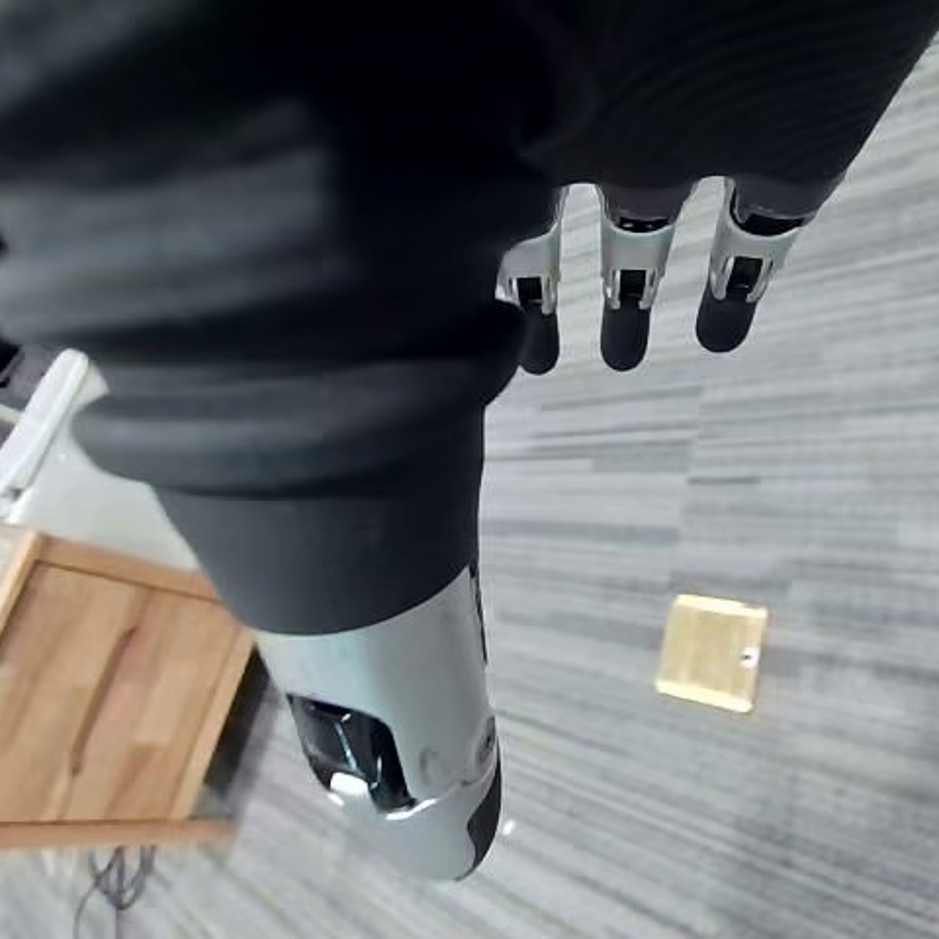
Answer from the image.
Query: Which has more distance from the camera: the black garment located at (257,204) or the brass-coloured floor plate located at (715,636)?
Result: The brass-coloured floor plate is farther.
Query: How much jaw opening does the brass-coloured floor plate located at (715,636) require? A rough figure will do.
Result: 11 cm, roughly.
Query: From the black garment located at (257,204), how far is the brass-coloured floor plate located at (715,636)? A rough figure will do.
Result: Looks like 69 cm.
